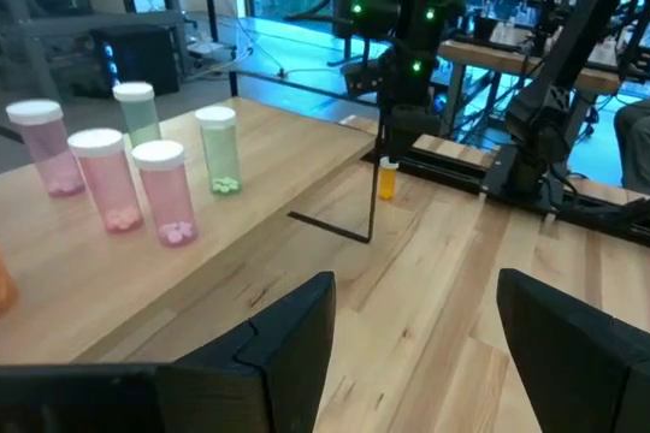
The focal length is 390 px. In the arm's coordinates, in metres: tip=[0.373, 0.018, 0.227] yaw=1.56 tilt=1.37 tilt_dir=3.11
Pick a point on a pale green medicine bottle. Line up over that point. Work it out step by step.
Pale green medicine bottle: at (214, 118)
Spot straight below the gripper: below the picture
Error right in the picture ≈ -0.124 m
Error up in the picture ≈ 0.183 m
Picture right, in the arm's axes = (cos(yaw), sin(yaw)) = (cos(1.56), sin(1.56)) = (0.011, 1.000)
Picture up, in the arm's axes = (-sin(yaw), cos(yaw)) = (-1.000, 0.011)
Move = error right · picture right + error up · picture up = -0.124 · (0.011, 1.000) + 0.183 · (-1.000, 0.011) = (-0.184, -0.122) m
New position = tip + move = (0.373, 0.018) + (-0.184, -0.122) = (0.189, -0.104) m
Distance to move = √((-0.184)² + (-0.122)²) = 0.221 m
Lined up to begin with (within 0.02 m)? 0.221 ≥ 0.02, so no
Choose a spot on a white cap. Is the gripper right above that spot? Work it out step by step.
White cap: at (35, 112)
Spot straight below the gripper: below the picture
Error right in the picture ≈ -0.228 m
Error up in the picture ≈ 0.159 m
Picture right, in the arm's axes = (cos(yaw), sin(yaw)) = (cos(1.56), sin(1.56)) = (0.011, 1.000)
Picture up, in the arm's axes = (-sin(yaw), cos(yaw)) = (-1.000, 0.011)
Move = error right · picture right + error up · picture up = -0.228 · (0.011, 1.000) + 0.159 · (-1.000, 0.011) = (-0.162, -0.226) m
New position = tip + move = (0.373, 0.018) + (-0.162, -0.226) = (0.211, -0.208) m
Distance to move = √((-0.162)² + (-0.226)²) = 0.278 m
Lined up (within 0.02 m)? 0.278 ≥ 0.02, so no
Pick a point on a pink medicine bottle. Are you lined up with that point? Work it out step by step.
Pink medicine bottle: at (158, 155)
Spot straight below the gripper: below the picture
Error right in the picture ≈ -0.132 m
Error up in the picture ≈ 0.118 m
Picture right, in the arm's axes = (cos(yaw), sin(yaw)) = (cos(1.56), sin(1.56)) = (0.011, 1.000)
Picture up, in the arm's axes = (-sin(yaw), cos(yaw)) = (-1.000, 0.011)
Move = error right · picture right + error up · picture up = -0.132 · (0.011, 1.000) + 0.118 · (-1.000, 0.011) = (-0.119, -0.131) m
New position = tip + move = (0.373, 0.018) + (-0.119, -0.131) = (0.254, -0.113) m
Distance to move = √((-0.119)² + (-0.131)²) = 0.177 m
Lined up (within 0.02 m)? 0.177 ≥ 0.02, so no
